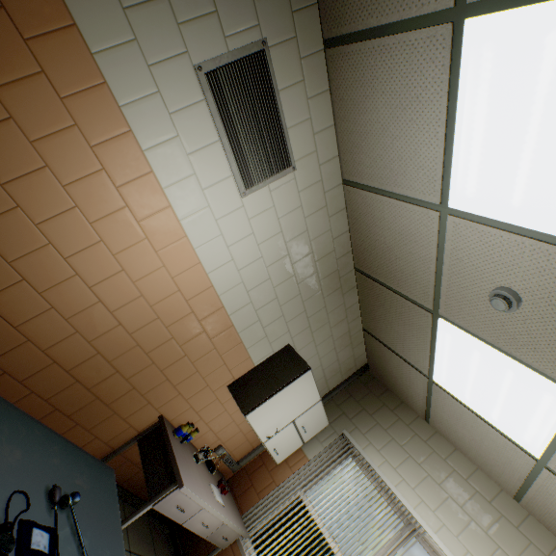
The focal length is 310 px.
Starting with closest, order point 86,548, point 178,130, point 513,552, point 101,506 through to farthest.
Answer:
point 86,548 → point 101,506 → point 178,130 → point 513,552

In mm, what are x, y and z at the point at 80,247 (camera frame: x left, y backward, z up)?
(1265, -1924, 196)

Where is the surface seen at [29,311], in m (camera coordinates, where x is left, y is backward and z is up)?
(1.61, -1.92, -0.22)

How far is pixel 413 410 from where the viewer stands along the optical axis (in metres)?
4.00

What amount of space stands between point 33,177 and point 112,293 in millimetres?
843

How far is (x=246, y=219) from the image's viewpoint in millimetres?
2469

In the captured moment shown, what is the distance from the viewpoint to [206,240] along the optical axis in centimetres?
236

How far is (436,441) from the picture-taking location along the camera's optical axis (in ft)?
12.2

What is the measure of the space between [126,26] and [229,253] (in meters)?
1.50

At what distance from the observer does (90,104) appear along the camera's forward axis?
1663 millimetres

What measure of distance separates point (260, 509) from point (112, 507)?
261 centimetres

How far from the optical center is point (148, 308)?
2.35 metres

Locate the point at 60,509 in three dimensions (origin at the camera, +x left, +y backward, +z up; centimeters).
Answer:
(91, -123, -97)

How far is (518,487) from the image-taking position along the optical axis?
295cm

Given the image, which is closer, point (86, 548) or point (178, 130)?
point (86, 548)

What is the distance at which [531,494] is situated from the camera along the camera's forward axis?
285 centimetres

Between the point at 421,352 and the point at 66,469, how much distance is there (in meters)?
3.00

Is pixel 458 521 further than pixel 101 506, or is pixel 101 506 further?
pixel 458 521

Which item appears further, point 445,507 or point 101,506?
point 445,507

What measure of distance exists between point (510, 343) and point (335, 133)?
2.02 meters

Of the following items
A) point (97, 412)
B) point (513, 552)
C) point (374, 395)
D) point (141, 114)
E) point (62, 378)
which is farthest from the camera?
point (374, 395)

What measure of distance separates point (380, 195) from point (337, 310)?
153cm

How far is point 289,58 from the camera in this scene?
212cm
